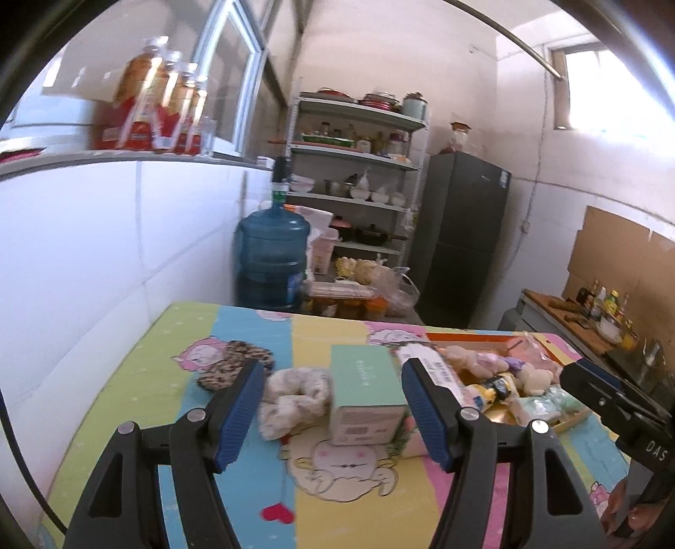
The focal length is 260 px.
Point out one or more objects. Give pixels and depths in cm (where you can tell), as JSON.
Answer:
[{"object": "leopard scrunchie", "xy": [234, 367]}, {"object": "blue water jug", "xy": [270, 257]}, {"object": "white scrunchie", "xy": [293, 395]}, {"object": "white tiled wall", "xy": [84, 262]}, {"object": "mint box", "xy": [365, 380], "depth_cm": 23.1}, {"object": "counter", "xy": [595, 343]}]

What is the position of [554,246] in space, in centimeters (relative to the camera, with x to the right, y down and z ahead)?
(156.8, -34.6, 133.1)

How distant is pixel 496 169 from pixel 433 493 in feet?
6.794

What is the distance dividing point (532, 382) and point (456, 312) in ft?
6.263

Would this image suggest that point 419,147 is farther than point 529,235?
Yes

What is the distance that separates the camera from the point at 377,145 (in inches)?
74.30

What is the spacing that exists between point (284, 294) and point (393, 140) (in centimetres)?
171.7

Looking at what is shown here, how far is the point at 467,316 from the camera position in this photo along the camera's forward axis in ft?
6.795

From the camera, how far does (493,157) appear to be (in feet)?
6.310

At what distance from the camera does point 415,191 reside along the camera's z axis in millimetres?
1745

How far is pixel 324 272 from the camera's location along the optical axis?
1465 millimetres

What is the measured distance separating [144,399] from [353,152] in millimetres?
1867

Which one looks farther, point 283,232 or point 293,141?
point 293,141

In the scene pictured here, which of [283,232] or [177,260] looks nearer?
[177,260]

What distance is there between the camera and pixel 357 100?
156.7cm

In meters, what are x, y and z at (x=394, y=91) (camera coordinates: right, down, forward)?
(0.527, -1.798, 1.725)

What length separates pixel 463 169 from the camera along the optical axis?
153.8cm

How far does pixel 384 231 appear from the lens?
204.4 centimetres
